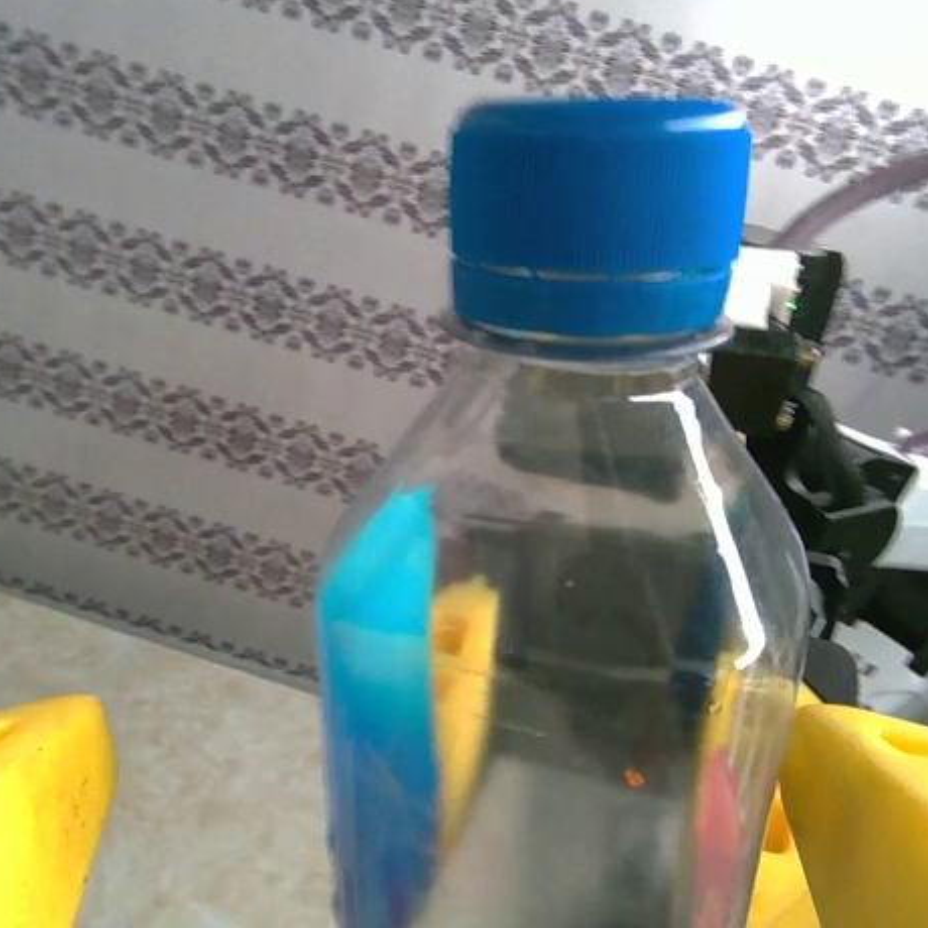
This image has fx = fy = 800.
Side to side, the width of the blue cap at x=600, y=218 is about 27 millimetres.
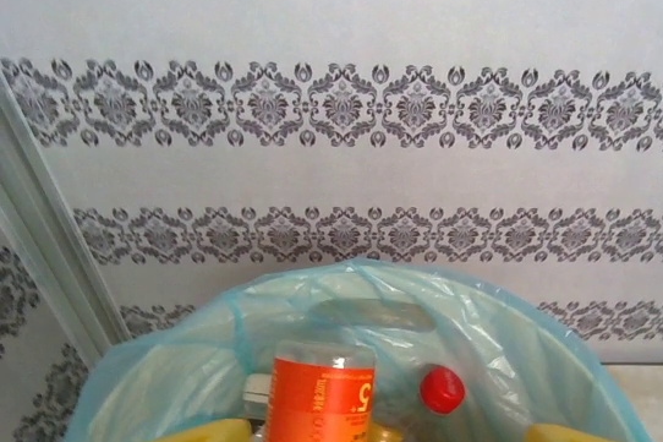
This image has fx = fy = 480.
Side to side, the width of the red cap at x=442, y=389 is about 30 millimetres.
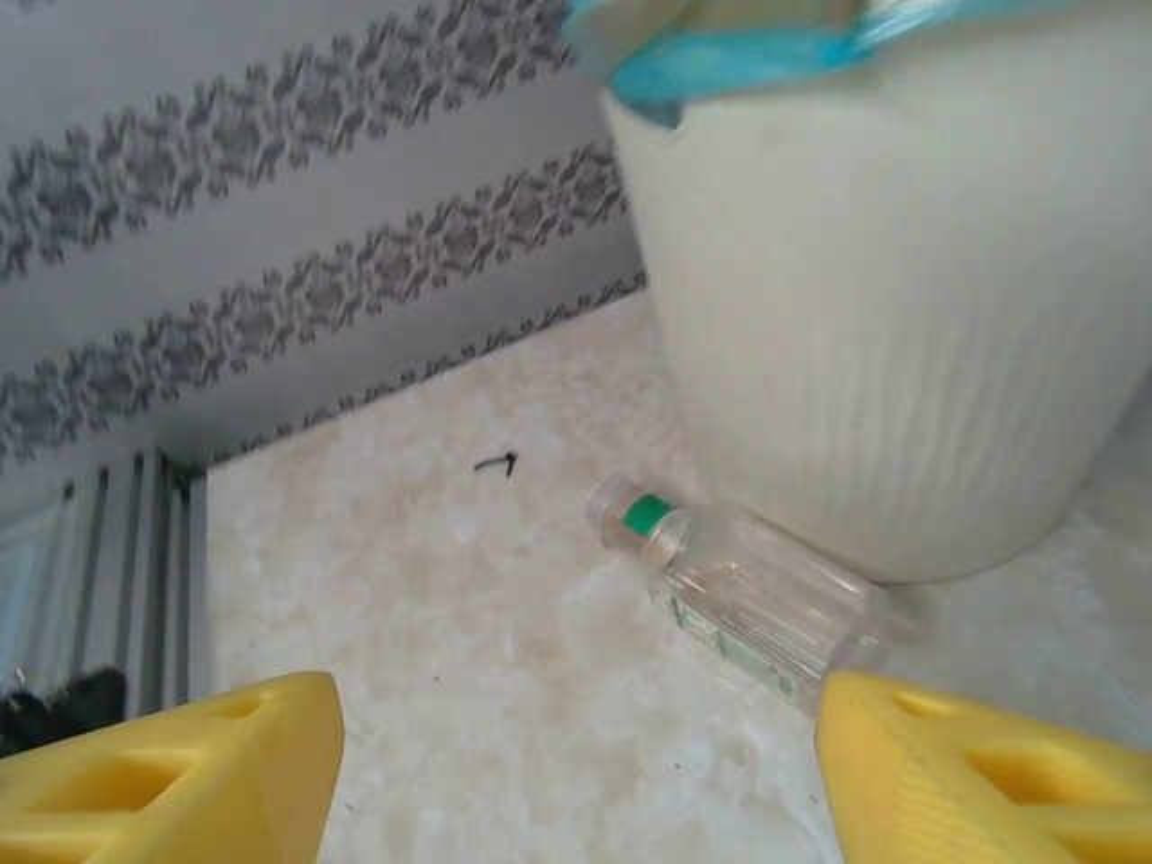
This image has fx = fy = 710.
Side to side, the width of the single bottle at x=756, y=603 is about 66 millimetres.
